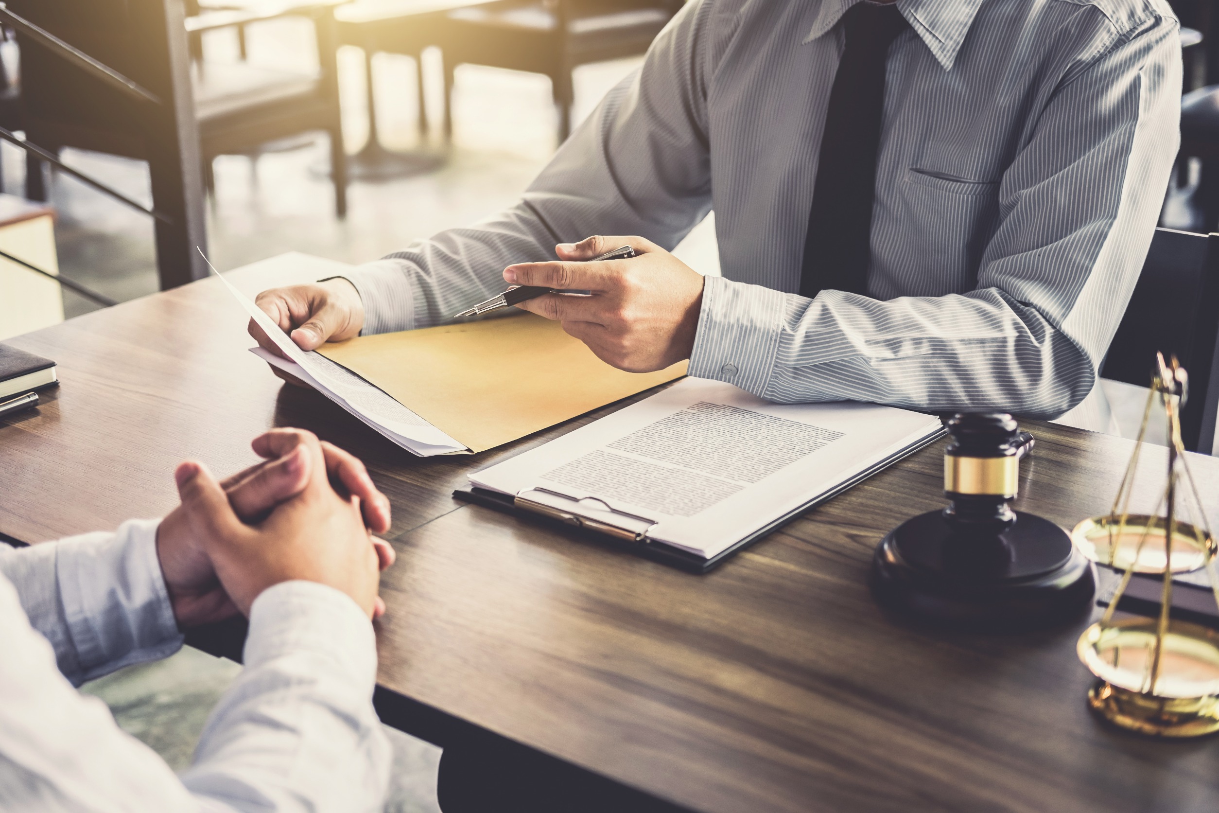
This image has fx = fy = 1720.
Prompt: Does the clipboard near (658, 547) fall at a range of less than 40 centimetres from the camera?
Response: no

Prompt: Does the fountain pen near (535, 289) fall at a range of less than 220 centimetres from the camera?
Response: yes

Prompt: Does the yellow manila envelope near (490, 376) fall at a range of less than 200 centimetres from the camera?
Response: yes

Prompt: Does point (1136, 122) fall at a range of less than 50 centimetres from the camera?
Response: no

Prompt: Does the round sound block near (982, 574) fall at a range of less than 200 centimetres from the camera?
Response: yes

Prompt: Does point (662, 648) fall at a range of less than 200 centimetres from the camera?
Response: yes

